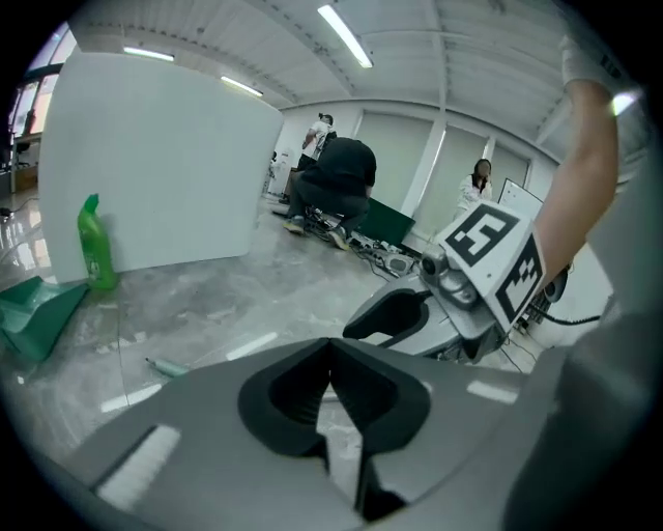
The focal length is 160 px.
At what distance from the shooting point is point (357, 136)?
9.238 feet

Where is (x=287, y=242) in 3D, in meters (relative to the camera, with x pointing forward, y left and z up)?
(0.929, 0.264, 0.147)

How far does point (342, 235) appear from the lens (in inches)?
43.80

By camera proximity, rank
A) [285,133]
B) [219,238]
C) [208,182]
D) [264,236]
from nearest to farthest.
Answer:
[208,182]
[219,238]
[264,236]
[285,133]

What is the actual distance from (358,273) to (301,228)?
1.774ft

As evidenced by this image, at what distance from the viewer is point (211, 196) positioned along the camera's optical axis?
397mm

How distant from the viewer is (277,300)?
1.499 ft

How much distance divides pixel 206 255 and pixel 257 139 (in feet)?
1.427

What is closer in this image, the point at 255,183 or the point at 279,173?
the point at 255,183

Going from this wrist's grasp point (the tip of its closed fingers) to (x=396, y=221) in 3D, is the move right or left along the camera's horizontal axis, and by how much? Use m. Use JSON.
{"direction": "right", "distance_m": 0.928}

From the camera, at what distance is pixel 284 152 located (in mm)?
3513

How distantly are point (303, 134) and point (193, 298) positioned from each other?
4.608 meters

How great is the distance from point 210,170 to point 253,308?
1.396 feet

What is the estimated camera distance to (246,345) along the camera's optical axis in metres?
0.295

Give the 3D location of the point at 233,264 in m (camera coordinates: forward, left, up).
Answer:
(0.524, 0.358, 0.005)

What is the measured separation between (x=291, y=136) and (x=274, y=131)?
4400 mm

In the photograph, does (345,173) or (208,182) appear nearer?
(208,182)

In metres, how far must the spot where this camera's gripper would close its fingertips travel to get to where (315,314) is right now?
0.364

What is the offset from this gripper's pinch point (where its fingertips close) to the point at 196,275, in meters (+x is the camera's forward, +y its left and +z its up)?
(0.287, 0.423, 0.025)

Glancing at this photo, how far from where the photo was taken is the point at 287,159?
11.606 ft

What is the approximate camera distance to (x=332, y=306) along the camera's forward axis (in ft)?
1.712

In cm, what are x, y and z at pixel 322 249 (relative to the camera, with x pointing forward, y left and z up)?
(102.6, 5.3, 11.1)

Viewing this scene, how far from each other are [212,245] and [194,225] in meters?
0.099

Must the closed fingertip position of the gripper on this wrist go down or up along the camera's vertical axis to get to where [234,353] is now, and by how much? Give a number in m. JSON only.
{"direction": "down", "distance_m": 0.126}

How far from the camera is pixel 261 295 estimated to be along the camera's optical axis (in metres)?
0.452

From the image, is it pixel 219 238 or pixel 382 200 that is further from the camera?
pixel 382 200

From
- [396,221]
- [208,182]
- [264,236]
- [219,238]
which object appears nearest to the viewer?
[208,182]
